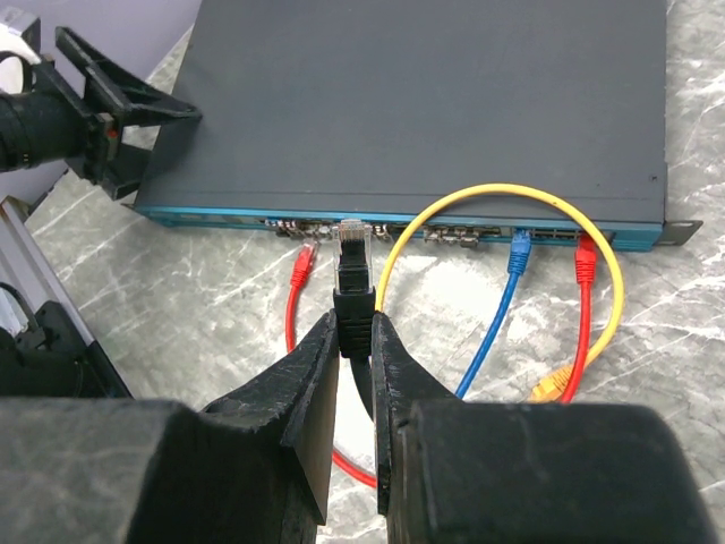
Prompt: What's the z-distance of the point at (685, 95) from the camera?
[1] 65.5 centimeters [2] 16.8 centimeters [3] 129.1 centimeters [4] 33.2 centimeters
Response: [4]

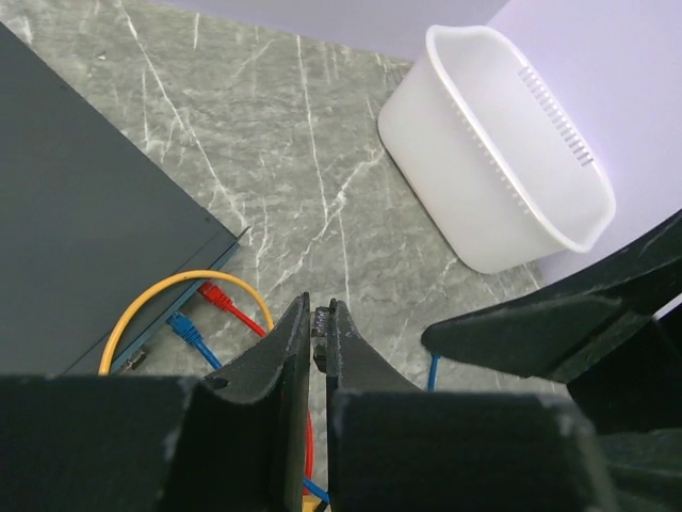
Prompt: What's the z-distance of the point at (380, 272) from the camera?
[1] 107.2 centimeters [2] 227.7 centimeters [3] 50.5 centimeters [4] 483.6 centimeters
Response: [3]

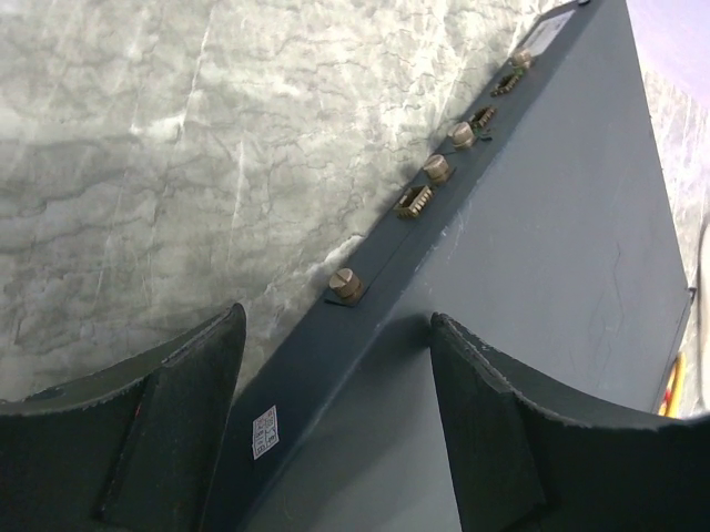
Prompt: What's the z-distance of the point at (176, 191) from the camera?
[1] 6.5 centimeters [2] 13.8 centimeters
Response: [2]

